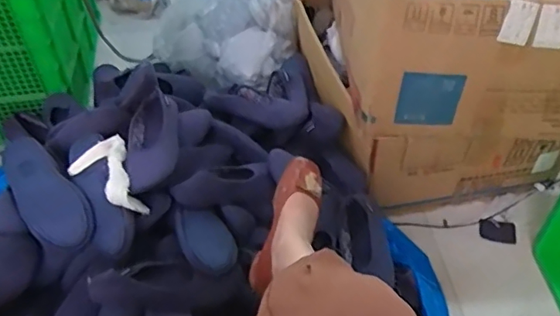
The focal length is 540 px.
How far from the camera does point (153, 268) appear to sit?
97.5 centimetres

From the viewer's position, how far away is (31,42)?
1302 mm

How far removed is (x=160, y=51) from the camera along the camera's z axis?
5.401 feet

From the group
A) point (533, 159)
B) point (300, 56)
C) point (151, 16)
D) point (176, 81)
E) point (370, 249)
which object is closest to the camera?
point (370, 249)

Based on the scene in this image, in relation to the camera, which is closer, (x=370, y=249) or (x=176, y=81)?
(x=370, y=249)

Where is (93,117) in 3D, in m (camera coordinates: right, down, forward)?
(-0.365, -0.080, 1.065)

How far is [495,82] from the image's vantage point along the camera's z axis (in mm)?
971

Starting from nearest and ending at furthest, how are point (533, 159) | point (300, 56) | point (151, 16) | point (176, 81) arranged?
point (533, 159)
point (176, 81)
point (300, 56)
point (151, 16)

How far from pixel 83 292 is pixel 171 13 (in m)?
1.030

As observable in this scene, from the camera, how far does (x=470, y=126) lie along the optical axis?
1.055 meters

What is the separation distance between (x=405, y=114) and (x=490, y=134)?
0.195 m

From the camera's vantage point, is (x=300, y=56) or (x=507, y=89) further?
(x=300, y=56)

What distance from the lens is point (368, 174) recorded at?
1.174 metres

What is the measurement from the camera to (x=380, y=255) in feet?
3.423

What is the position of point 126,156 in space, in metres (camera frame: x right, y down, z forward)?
(-0.288, -0.002, 1.019)

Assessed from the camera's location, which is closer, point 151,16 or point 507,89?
point 507,89

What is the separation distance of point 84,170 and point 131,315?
279 mm

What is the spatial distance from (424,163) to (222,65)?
0.672m

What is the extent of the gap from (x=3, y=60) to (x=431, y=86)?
1.025 m

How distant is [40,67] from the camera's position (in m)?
1.355

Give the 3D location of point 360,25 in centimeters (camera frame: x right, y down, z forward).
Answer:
(15.3, -25.4, 103.9)

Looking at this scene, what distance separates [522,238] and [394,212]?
0.299 metres

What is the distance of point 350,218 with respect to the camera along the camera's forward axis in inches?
44.86
